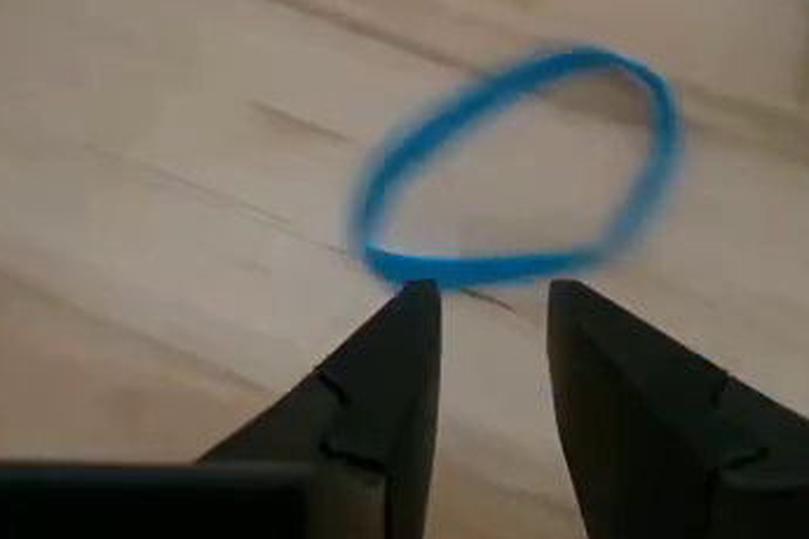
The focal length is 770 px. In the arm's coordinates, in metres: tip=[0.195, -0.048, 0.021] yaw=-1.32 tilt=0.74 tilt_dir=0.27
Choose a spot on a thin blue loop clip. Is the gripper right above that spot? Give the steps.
Thin blue loop clip: pixel (481, 101)
Spot straight below the gripper: (481, 352)
Error right in the picture ≈ 0.001 m
Error up in the picture ≈ 0.053 m
Picture right, in the arm's axes = (cos(yaw), sin(yaw)) = (cos(-1.32), sin(-1.32)) = (0.248, -0.969)
Picture up, in the arm's axes = (-sin(yaw), cos(yaw)) = (0.969, 0.248)
Move = error right × picture right + error up × picture up = 0.001 × (0.248, -0.969) + 0.053 × (0.969, 0.248) = (0.052, 0.012) m
Target = tip + move = (0.195, -0.048) + (0.052, 0.012) = (0.247, -0.036) m
Distance to move = √(0.052² + 0.012²) = 0.053 m
Lined up (within 0.02 m)? 0.053 ≥ 0.02, so no
